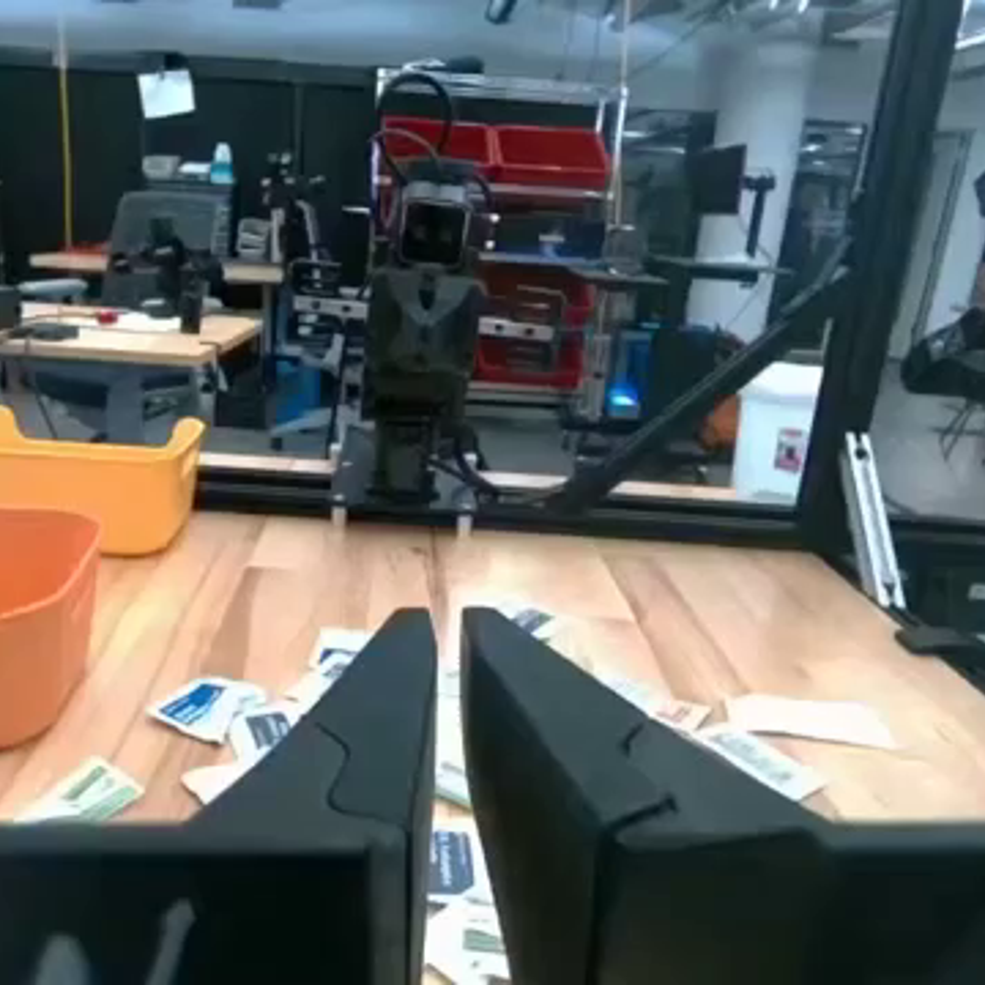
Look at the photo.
(1) Moving forward 9 inches along where it's aimed, does the hand stay short of the packets at pixel (214, 710)? Reply YES or NO.
Solution: YES.
(2) Relative to the gripper, how far over to the left or right is the packets at pixel (214, 710)? Use a full sentence.
Solution: The TCP must translate sideways to align with the packets at pixel (214, 710), by 3.7 inches to the left.
